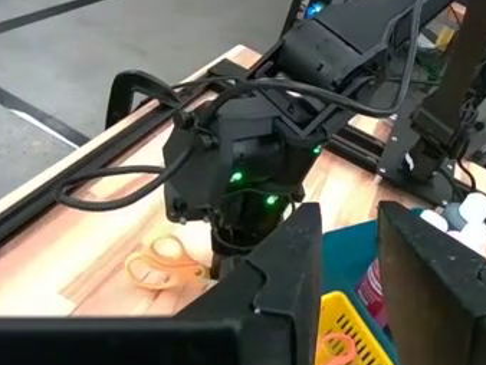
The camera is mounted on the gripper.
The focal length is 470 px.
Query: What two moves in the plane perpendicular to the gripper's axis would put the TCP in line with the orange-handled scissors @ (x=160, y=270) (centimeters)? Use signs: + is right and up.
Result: [-16.7, -23.0]
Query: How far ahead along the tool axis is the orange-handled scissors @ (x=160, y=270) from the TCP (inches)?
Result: 12.1
